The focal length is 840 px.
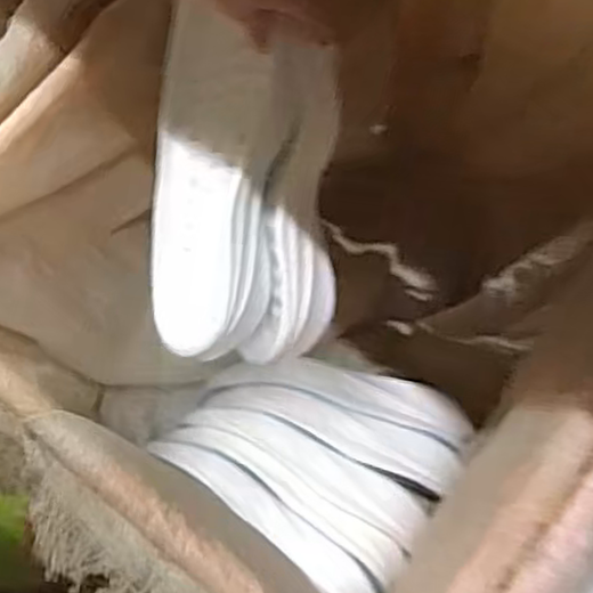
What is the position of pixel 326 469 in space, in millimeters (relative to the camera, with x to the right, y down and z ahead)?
(26, 167, 822)

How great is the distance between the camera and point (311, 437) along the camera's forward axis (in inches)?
32.58

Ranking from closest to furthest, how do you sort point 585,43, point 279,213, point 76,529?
point 76,529 → point 279,213 → point 585,43

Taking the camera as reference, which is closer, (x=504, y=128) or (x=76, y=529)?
(x=76, y=529)

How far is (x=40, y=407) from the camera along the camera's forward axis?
0.56m

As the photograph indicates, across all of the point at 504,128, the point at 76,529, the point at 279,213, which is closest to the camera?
the point at 76,529

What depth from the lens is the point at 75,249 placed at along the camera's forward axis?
77.2cm

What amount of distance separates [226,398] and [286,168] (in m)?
0.32

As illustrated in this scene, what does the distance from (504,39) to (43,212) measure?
479 mm

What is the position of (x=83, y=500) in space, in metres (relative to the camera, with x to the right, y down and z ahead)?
(-0.145, 0.138, 0.557)

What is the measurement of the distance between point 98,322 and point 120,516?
0.959 ft

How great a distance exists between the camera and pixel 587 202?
90.0 cm

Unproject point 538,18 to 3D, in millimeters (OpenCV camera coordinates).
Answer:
(222, -260, 826)

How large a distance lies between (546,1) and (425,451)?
0.43 metres

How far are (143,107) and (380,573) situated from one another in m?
0.48

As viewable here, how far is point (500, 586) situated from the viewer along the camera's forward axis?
508 millimetres

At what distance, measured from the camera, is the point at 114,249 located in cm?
85.1

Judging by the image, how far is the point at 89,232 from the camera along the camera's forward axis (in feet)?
2.59

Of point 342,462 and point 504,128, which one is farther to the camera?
point 504,128

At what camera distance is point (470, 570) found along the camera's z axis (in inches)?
20.04

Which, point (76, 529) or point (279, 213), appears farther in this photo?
point (279, 213)

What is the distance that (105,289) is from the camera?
0.82 meters

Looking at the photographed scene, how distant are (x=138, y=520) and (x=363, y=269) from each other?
1.547 feet
